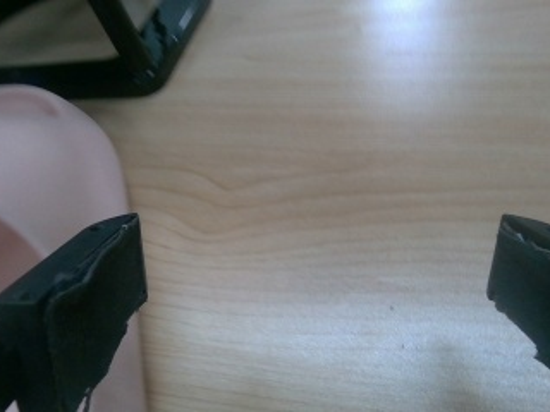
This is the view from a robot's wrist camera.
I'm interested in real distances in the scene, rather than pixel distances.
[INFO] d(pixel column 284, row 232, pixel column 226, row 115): 4 in
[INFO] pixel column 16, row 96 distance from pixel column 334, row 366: 8 in
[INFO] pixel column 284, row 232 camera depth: 6 in
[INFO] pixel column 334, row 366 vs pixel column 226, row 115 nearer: Pixel column 334, row 366
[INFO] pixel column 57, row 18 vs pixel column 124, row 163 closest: Pixel column 124, row 163
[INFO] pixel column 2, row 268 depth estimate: 7 in
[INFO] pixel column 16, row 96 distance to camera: 8 in
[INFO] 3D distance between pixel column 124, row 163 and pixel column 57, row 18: 9 in
